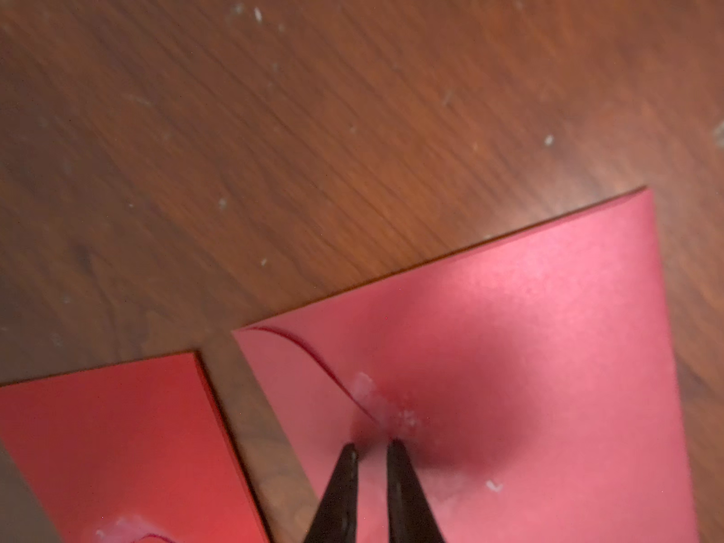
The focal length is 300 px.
For this image, determine the depth of the spot at pixel <115, 331>. 10.6 centimetres.
If you measured straight from the spot at pixel <303, 180> to the spot at pixel <115, 331> with a ruler, what would you get? 8.4 centimetres.
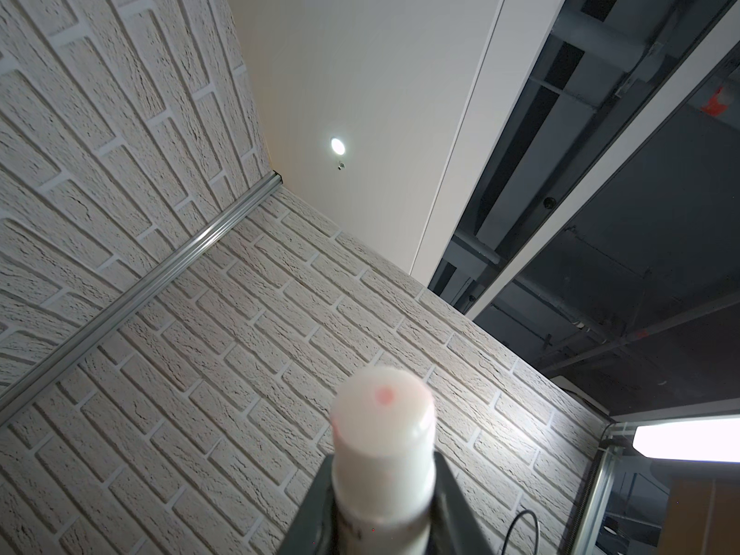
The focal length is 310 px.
For this image, determine the depth of the spot at pixel <262, 384>. 64.4 centimetres.
If you measured straight from the spot at pixel <681, 460> to the spot at pixel <521, 510> with a ruler, what would you get? 27.3 centimetres.
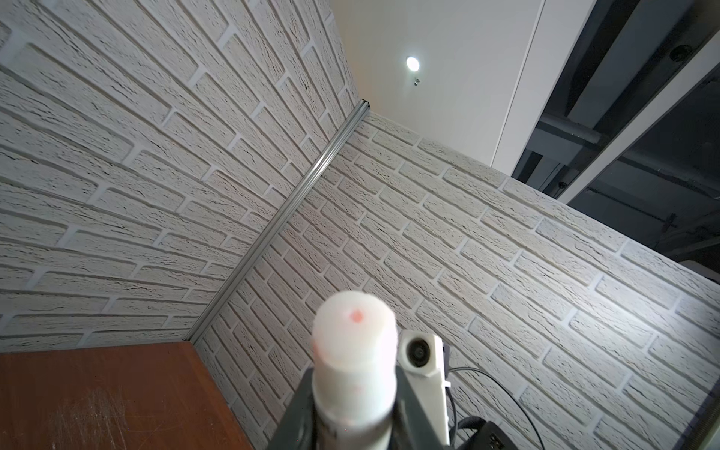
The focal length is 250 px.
For this image, determine the depth of the spot at pixel <431, 241>. 66.0 centimetres.
If you measured straight from the spot at pixel <291, 44> to the spot at pixel <227, 200> with a ruler, what would you get? 38.6 centimetres.
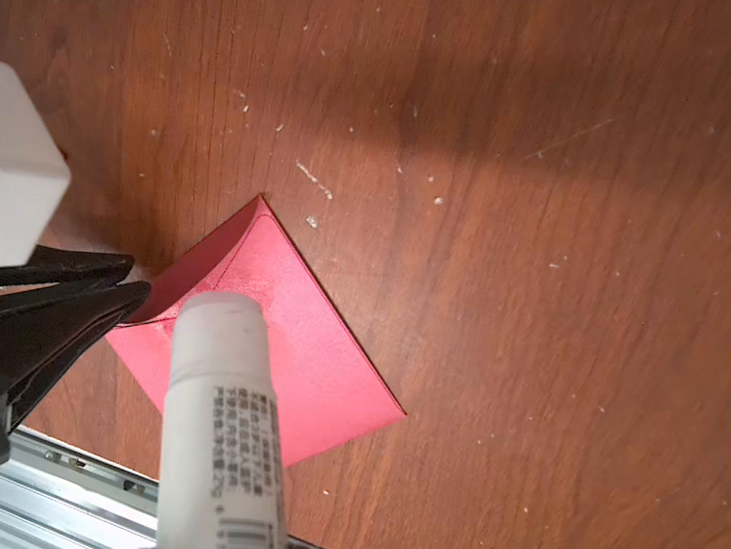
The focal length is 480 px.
For this image, determine the depth of the spot at pixel <572, 46>. 17.1 centimetres.
If you measured straight from the spot at pixel <265, 110> to the spot at pixel <658, 224> with a ruler, what would you get? 13.3 centimetres.
